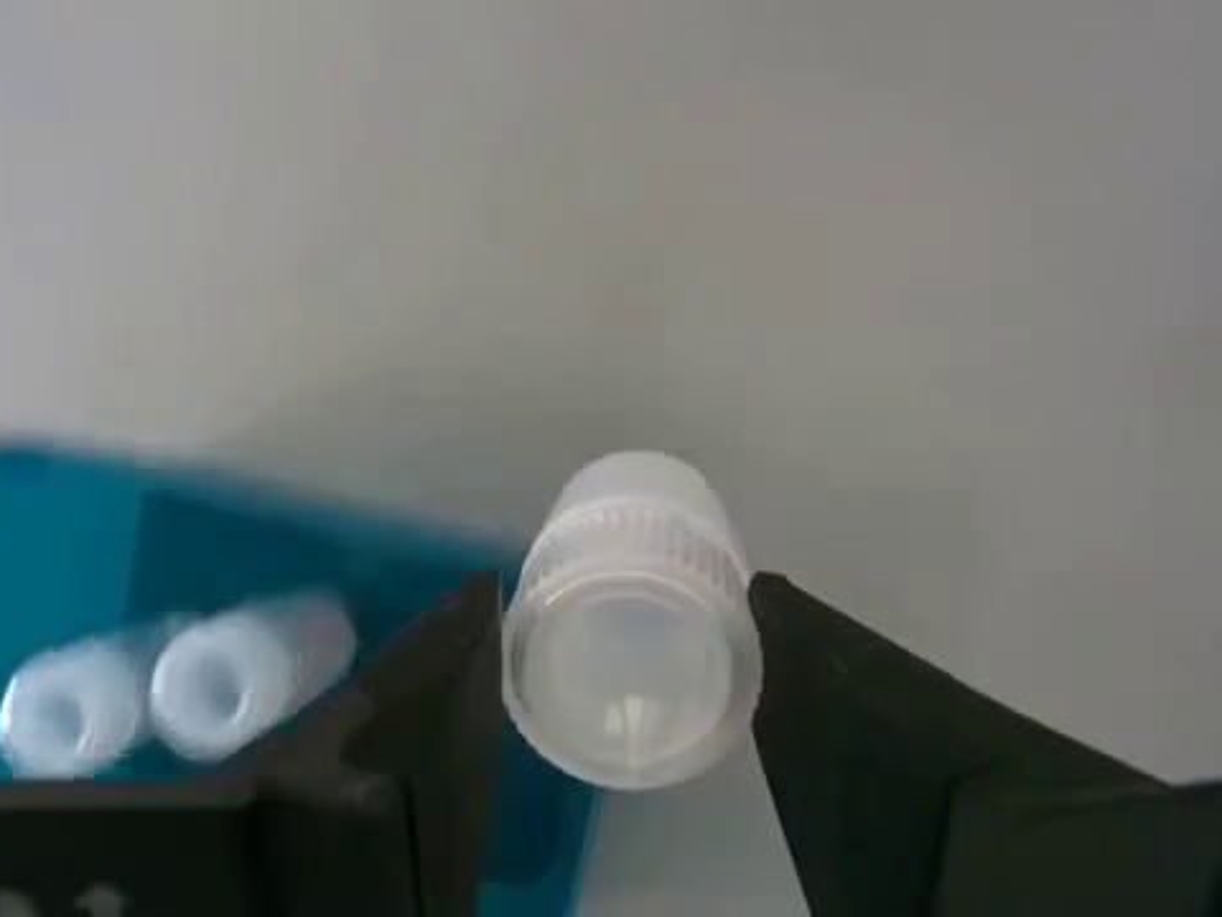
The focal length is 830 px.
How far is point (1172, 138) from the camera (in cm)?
22.6
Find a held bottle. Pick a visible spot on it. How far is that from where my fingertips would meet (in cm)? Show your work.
Where the fingertips would meet: pixel (625, 610), depth ≈ 11.0 cm
Held bottle: pixel (630, 620), depth ≈ 8.7 cm
Ahead = object depth - fingertip depth = 8.7 - 11.0 = -2.3 cm
Right of the fingertips ≈ -0.2 cm
Down from the fingertips ≈ -0.3 cm
Total distance = √(ahead² + right² + down²) = √((-2.3)² + (-0.2)² + (-0.3)²) = 2.3 cm
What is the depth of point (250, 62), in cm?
26.8
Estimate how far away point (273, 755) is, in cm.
6.1
